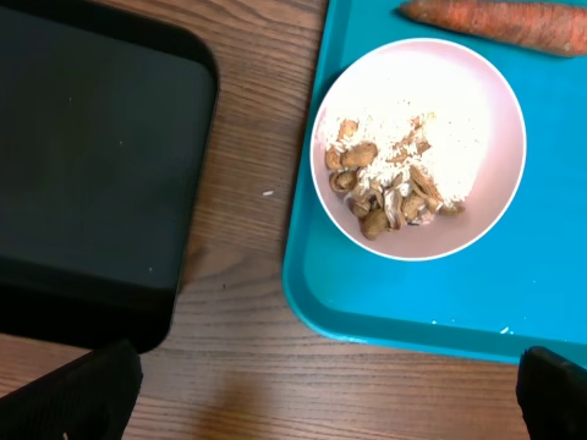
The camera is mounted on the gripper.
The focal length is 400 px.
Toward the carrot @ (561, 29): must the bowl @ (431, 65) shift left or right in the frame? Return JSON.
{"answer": "right"}

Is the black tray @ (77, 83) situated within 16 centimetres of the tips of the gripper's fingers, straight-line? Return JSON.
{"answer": false}

